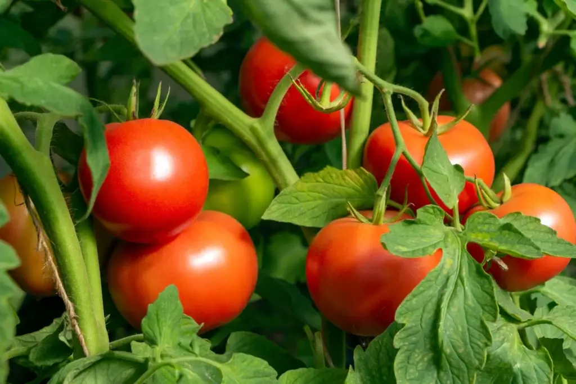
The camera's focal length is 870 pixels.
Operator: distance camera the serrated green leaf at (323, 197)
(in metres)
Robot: 0.430
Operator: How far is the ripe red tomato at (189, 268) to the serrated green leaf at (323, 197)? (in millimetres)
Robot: 74
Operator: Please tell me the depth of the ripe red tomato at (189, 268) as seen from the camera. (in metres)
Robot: 0.421
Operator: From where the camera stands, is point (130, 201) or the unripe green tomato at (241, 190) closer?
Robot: point (130, 201)
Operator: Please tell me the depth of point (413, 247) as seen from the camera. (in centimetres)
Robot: 36.5
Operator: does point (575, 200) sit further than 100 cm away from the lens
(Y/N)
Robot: N
